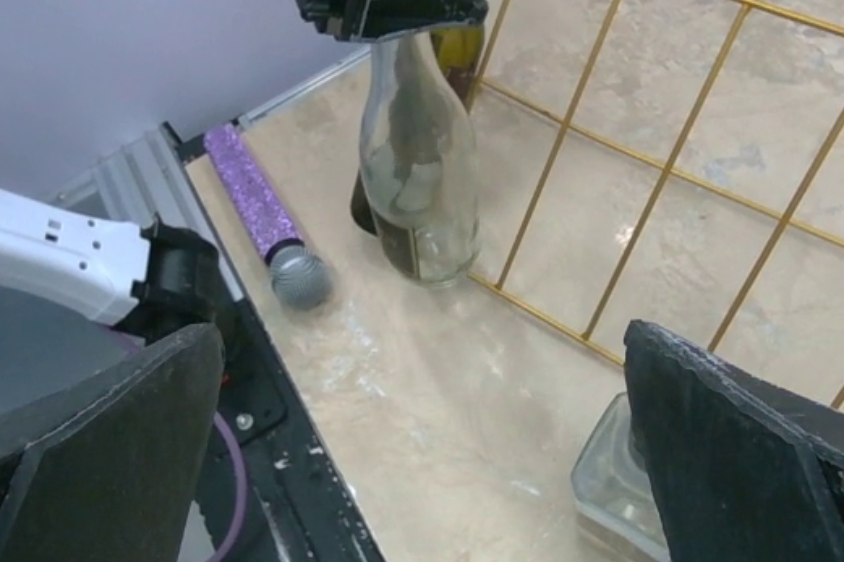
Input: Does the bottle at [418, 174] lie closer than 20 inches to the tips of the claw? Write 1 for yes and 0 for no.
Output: 1
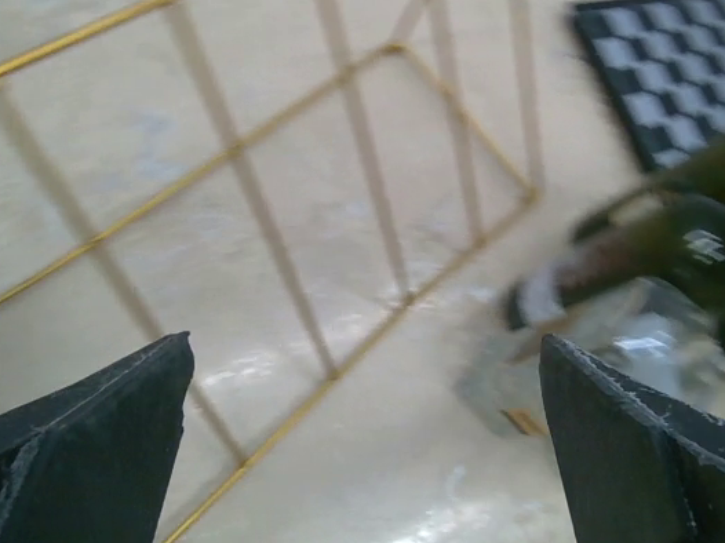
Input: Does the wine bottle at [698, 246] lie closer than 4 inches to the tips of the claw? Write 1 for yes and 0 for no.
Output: 0
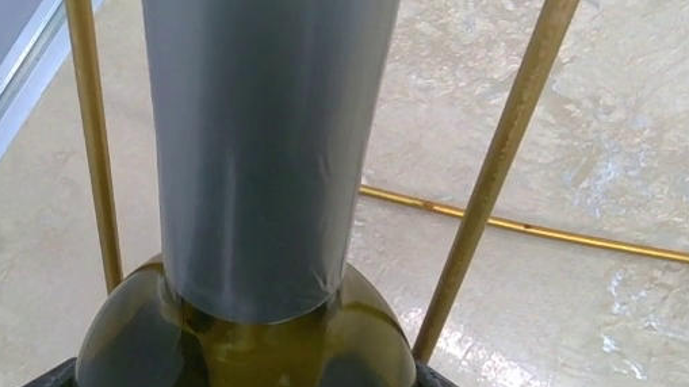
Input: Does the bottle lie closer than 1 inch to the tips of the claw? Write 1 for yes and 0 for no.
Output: 0
